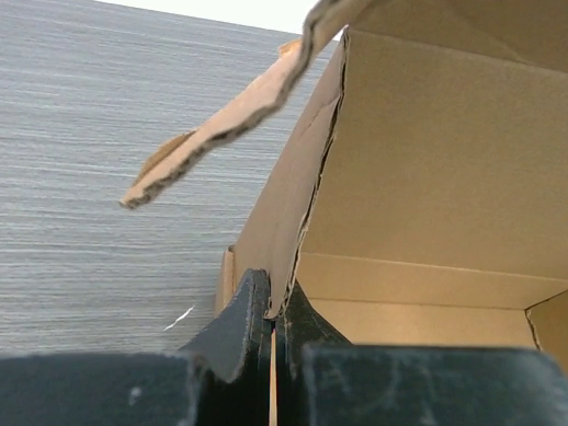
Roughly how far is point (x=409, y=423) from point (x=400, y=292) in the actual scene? ~0.29 m
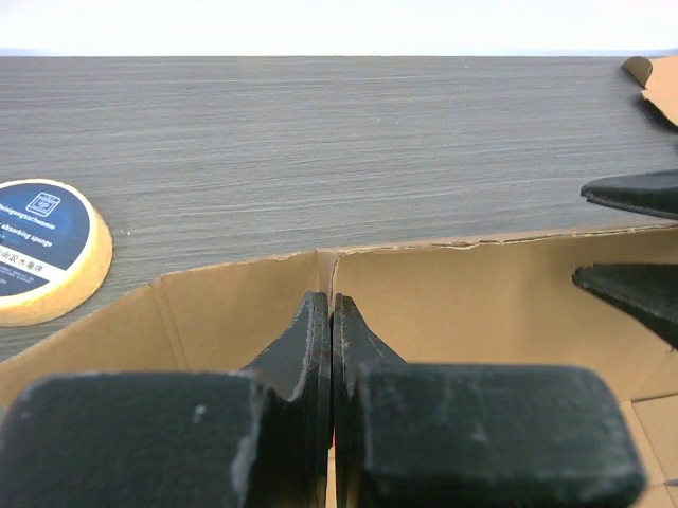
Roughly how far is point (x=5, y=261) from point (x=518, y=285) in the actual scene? ~0.32 m
